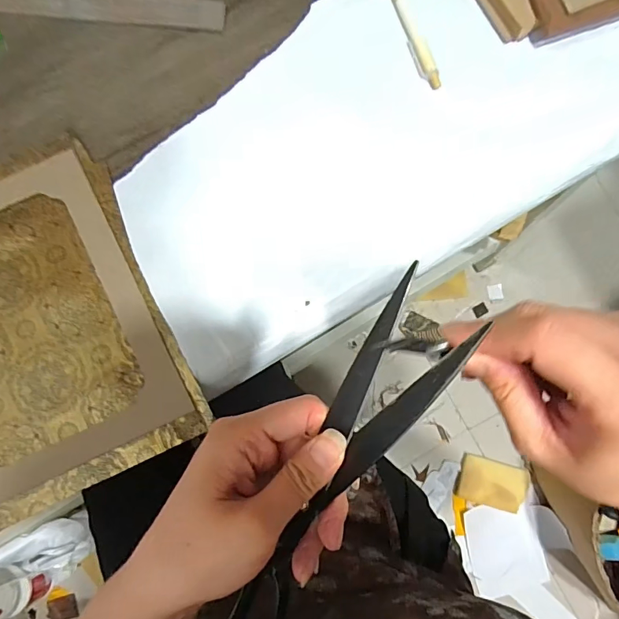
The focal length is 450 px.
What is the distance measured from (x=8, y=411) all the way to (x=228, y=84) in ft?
1.10

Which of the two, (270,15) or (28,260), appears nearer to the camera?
(28,260)

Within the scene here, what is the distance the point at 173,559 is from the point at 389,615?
14.0 cm

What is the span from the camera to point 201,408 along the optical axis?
0.37m

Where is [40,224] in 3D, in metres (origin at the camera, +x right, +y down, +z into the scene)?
(-0.227, -0.063, 0.406)

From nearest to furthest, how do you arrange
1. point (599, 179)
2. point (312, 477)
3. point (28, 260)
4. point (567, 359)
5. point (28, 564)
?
point (567, 359) < point (312, 477) < point (28, 260) < point (28, 564) < point (599, 179)

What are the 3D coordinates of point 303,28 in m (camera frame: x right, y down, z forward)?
(-0.006, -0.236, 0.461)

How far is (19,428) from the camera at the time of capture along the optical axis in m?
0.36

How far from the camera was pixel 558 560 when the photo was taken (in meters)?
0.96

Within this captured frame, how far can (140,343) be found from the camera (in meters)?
0.38

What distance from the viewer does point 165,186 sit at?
41.5cm

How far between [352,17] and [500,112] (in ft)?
0.65

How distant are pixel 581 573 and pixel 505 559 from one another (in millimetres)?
170

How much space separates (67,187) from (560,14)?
0.44 m

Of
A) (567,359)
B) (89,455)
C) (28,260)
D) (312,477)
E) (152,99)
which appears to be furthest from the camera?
(152,99)

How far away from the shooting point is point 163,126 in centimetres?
43.7

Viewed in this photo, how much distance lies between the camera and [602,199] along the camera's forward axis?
1.18 metres

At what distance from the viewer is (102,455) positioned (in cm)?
35.7

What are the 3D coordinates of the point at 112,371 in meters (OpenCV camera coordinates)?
(-0.164, 0.057, 0.375)

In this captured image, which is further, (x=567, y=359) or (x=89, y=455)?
(x=89, y=455)

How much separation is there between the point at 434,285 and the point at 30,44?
852mm

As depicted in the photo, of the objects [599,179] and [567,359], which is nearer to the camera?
[567,359]

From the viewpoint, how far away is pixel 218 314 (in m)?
0.39
